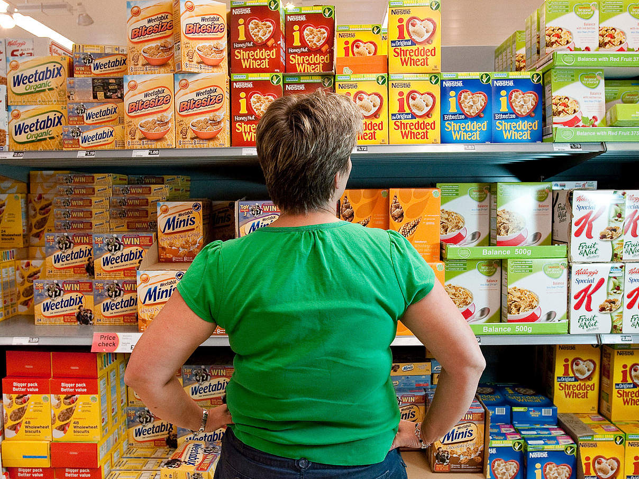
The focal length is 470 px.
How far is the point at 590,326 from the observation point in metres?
1.88

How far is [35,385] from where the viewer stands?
194cm

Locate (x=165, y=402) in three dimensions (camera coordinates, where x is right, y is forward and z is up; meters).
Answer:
(-0.39, 1.19, -0.42)

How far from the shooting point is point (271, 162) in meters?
1.07

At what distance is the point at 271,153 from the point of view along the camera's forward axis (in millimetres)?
1061

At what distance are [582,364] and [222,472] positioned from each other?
5.47ft

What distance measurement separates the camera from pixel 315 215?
109 cm

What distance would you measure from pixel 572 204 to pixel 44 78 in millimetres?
2270

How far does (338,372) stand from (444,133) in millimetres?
1201

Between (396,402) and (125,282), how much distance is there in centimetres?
135

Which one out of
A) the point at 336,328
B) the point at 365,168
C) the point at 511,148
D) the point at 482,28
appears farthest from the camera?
the point at 482,28

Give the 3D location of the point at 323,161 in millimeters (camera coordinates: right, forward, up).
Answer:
(10, 1045, 175)

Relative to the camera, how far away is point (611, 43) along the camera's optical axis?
6.28 feet

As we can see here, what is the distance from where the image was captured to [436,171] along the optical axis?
2.43m

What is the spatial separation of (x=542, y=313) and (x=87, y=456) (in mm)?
1961

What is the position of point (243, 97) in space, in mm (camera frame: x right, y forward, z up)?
(-299, 1839, 562)

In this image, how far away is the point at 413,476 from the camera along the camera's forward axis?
1.99m

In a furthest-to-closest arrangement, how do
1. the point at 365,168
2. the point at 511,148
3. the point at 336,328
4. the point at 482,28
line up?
the point at 482,28, the point at 365,168, the point at 511,148, the point at 336,328

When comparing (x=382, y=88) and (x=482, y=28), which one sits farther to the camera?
(x=482, y=28)

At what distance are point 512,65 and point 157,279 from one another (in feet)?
6.30

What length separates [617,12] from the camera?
6.25 feet

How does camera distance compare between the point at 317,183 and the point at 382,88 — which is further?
the point at 382,88

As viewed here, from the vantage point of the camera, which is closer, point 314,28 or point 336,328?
point 336,328
